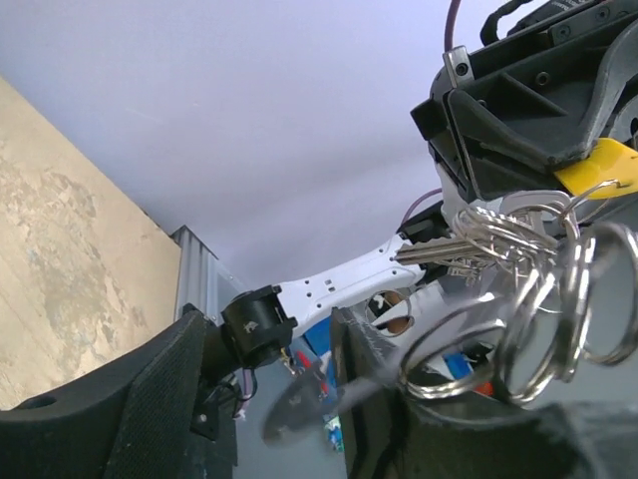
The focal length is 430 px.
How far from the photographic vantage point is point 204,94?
26.11 inches

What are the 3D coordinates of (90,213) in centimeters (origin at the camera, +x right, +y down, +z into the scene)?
(-30.7, -3.5, 55.5)

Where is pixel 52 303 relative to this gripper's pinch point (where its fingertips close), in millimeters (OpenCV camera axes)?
(-252, 39, 266)

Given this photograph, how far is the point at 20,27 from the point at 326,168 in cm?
50.2

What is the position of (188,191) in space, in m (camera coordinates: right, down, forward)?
(-0.231, -0.085, 0.747)

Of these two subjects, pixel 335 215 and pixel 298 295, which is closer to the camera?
pixel 298 295

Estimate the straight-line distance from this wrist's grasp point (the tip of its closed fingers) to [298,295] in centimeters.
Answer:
39.2

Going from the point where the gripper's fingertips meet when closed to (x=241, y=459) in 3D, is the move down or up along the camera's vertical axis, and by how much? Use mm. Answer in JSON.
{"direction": "down", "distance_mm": 259}

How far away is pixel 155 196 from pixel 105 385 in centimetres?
71.3

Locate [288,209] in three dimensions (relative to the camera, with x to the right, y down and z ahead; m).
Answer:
(-0.059, -0.057, 0.812)

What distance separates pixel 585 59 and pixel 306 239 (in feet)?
2.231

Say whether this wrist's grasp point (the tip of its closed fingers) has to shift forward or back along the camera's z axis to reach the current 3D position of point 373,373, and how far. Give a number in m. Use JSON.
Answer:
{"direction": "back", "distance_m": 0.060}

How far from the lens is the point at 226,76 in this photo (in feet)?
2.156

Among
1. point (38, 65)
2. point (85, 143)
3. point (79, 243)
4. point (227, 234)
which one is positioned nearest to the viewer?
point (79, 243)

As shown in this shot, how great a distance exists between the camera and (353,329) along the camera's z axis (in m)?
0.112

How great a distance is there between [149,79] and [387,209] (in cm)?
49.0

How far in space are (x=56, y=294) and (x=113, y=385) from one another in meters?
0.420

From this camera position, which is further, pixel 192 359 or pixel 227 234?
pixel 227 234

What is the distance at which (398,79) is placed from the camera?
71.8cm

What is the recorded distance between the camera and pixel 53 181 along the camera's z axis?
0.522 metres

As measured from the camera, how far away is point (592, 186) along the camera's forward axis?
0.440ft

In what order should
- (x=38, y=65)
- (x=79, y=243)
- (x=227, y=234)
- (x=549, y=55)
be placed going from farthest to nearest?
1. (x=227, y=234)
2. (x=38, y=65)
3. (x=79, y=243)
4. (x=549, y=55)

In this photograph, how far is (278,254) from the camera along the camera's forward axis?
0.864 meters

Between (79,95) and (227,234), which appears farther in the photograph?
(227,234)

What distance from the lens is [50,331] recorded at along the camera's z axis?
393 millimetres

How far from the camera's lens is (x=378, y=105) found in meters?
0.736

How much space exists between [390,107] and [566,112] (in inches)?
23.73
